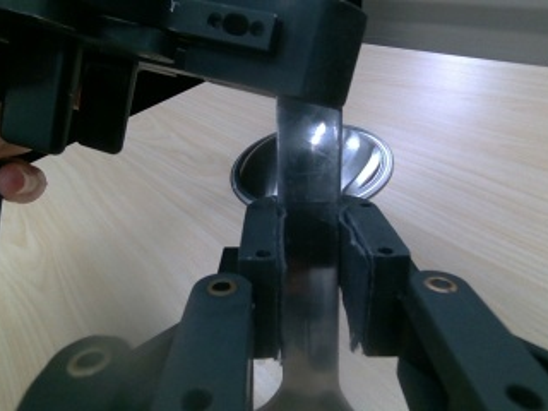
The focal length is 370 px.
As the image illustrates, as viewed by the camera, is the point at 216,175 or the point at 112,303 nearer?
the point at 112,303

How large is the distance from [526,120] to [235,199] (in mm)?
276

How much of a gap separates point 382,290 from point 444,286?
1.1 cm

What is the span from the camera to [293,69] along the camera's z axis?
0.069m

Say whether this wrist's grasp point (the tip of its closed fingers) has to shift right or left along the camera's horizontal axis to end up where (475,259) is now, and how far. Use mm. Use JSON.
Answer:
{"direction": "right", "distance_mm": 117}

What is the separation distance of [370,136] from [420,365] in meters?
0.313

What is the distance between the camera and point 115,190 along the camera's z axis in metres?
0.371

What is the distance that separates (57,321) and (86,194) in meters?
0.159

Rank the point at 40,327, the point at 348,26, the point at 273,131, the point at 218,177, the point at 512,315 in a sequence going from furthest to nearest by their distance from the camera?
the point at 273,131 > the point at 218,177 > the point at 40,327 > the point at 512,315 > the point at 348,26

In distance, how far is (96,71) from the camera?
14.6cm

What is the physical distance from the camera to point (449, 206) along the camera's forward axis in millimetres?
271

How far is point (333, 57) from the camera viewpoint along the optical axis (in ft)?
0.227

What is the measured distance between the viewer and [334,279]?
0.085m

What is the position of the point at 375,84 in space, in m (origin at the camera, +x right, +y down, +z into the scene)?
(0.125, -0.148, 0.455)

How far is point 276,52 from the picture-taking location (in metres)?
0.069

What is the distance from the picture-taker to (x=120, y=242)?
0.307 m

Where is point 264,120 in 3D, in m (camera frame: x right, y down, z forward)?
(-0.011, -0.098, 0.430)

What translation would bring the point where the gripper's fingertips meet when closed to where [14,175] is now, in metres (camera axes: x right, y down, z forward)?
(-0.110, -0.018, 0.032)

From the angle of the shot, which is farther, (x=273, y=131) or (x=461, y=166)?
(x=273, y=131)

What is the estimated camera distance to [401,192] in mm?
292

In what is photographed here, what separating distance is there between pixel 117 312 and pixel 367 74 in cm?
40.7

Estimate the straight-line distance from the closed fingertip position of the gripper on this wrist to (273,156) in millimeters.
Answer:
252

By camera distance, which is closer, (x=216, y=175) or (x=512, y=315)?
(x=512, y=315)

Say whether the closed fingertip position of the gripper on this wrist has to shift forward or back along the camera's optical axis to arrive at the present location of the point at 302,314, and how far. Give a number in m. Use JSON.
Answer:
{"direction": "back", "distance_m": 0.030}

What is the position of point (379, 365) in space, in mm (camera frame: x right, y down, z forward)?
(55, 83, 192)

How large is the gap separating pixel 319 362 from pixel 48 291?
26.7 centimetres

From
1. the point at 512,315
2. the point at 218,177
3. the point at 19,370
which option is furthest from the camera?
the point at 218,177
